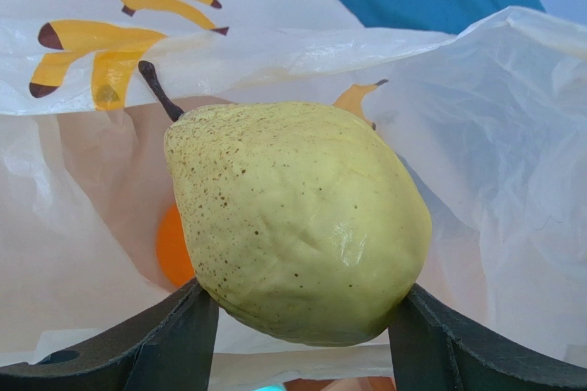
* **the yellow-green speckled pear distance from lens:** 9.5 cm
